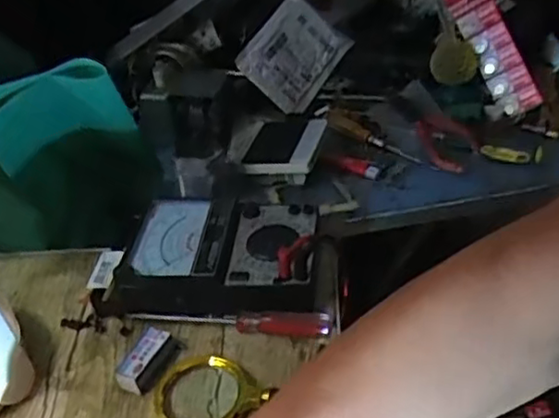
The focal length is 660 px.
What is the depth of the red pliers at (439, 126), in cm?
78.6
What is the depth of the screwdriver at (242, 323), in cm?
54.7
